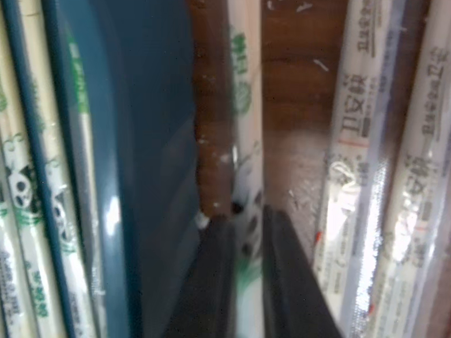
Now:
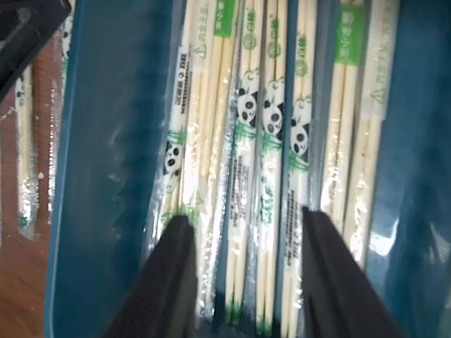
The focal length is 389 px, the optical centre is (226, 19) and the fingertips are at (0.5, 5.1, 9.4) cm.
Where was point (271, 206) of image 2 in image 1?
[43, 296]
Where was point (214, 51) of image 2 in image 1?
out of view
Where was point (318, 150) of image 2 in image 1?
[76, 227]
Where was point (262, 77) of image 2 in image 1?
out of view
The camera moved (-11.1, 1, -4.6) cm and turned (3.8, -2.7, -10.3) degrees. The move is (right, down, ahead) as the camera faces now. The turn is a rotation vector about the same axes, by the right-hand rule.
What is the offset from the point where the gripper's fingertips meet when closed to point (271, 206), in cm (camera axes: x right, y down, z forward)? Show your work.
Match in image 1: (43, 296)
Lens distortion: small
Without the rotation = (43, 296) rotated by (-3.8, 2.7, 10.3) degrees = (7, 292)
Shift in x = 7 - 271 = -264 px
Pixels from centre = 7 - 226 = -219 px
Depth = (focal length × move right - pixels from centre × move ahead) / shift = (389 × (-11.1) - (-219) × (-4.6)) / (-264) = (-4317.9 - 1007.4) / (-264) = -5325.3 / (-264) = 20.2 cm
Right of the camera ≈ 2.3 cm
Down from the camera ≈ 9.1 cm
From the fingertips = (right, down, depth) - fingertips = (2.3, 9.1, 20.2) - (0.5, 5.1, 9.4) = (1.8, 4.0, 10.8) cm
If I closed now, would that point be between the fingertips? no
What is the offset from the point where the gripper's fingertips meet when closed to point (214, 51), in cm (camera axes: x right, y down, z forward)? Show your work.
Match in image 1: out of view, so can't triangulate
Depth by eye ≈ 20.4 cm
Right of the camera = (x - centre x) × depth / focal length = (214 - 226) × 20.4 / 389 = -0.6 cm
Down from the camera = (y - centre y) × depth / focal length = (51 - 19) × 20.4 / 389 = 1.7 cm
From the fingertips = (right, down, depth) - fingertips = (-0.6, 1.7, 20.4) - (0.5, 5.1, 9.4) = (-1.1, -3.4, 11.0) cm
If I closed now, would that point be between the fingertips? no
